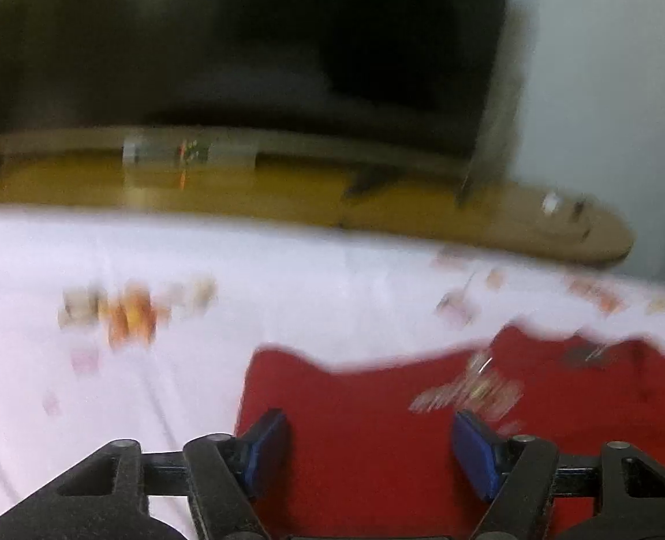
Question: Estimate the extra distance from the camera to the surface at (149, 184) compared with the surface at (63, 275). In centimeters, please. A rough figure will do. Digits only.
Answer: 45

Question: Depth to the surface at (636, 385), please. In centimeters, please. A rough figure will do. Digits only.
Answer: 22

Question: Which is nearer to us in this shot, the surface at (108, 16) or the surface at (437, 344)?
Answer: surface at (437, 344)

Question: Is the gap between the camera and the surface at (602, 181) smaller than 50 cm?
Answer: no

Question: Distance of the surface at (450, 236) from the lens, in centimeters? A rough figure will do. Digits only.
Answer: 65

